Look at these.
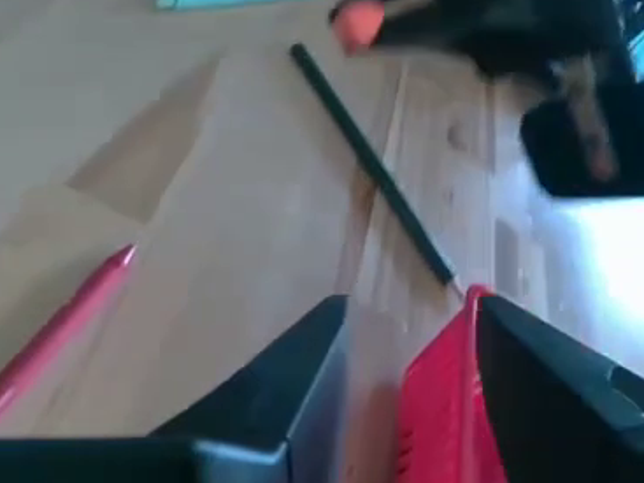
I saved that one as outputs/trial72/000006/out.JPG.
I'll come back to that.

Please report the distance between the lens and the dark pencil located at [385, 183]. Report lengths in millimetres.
309 mm
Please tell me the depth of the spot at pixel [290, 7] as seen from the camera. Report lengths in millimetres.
348 mm
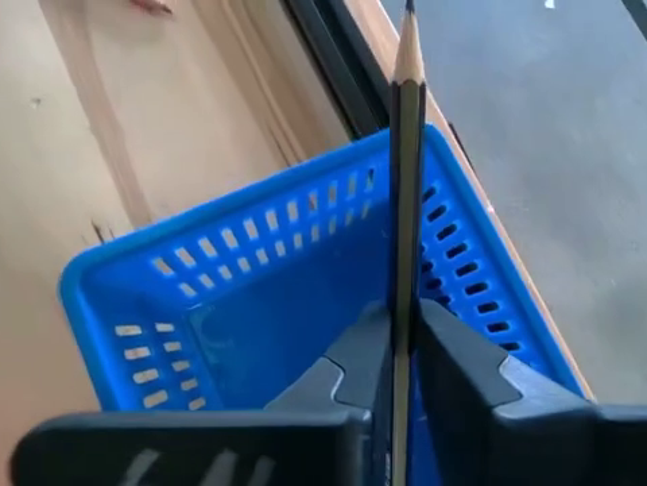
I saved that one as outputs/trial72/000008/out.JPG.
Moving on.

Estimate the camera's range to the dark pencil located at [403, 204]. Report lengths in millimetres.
86 mm
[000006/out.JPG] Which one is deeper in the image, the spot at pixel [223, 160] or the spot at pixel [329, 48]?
the spot at pixel [329, 48]
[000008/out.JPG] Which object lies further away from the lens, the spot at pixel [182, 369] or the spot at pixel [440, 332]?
the spot at pixel [182, 369]
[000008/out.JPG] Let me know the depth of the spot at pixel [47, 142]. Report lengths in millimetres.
181 mm
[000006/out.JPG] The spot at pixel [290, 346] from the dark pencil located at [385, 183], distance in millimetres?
237 mm
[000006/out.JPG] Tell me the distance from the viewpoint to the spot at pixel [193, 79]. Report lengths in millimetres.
275 mm
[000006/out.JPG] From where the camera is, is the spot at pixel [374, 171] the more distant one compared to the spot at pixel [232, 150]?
yep
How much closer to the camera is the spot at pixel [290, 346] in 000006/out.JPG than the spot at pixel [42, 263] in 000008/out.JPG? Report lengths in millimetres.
90 mm
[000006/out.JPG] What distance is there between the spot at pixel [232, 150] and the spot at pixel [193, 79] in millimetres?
42 mm
